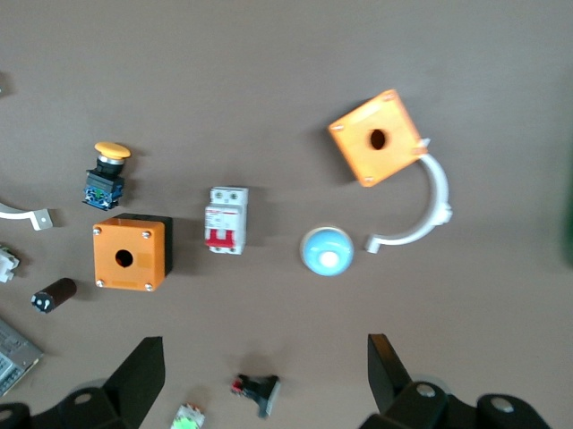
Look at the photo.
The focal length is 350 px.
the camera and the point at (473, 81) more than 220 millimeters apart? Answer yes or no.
yes
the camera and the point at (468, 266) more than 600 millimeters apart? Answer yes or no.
no
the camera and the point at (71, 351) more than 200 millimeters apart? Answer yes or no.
yes
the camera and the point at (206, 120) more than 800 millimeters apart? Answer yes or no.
no
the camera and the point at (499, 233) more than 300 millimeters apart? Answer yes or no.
yes
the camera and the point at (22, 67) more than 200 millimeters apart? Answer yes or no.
yes
